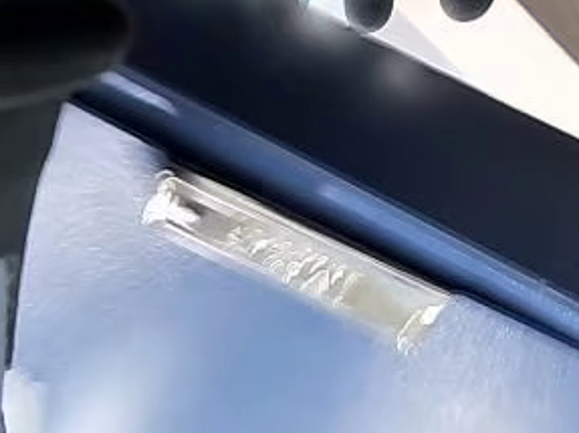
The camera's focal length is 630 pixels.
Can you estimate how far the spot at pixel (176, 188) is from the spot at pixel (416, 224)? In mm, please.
Close to 46 mm.
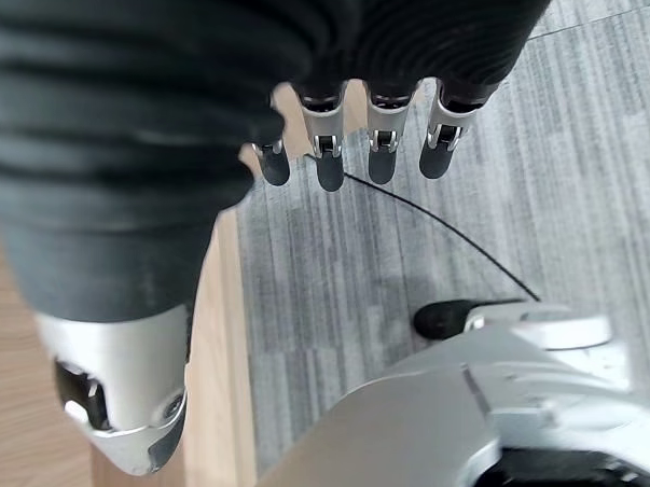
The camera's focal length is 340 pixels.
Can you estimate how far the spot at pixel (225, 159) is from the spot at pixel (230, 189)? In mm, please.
Close to 6 mm.
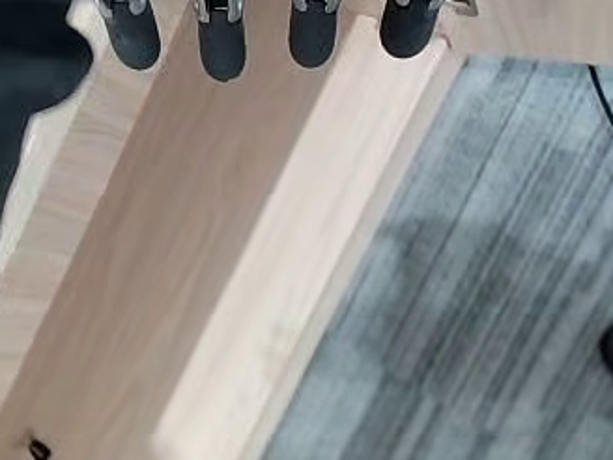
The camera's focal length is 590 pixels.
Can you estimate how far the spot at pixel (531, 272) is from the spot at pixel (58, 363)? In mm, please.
Close to 465 mm.
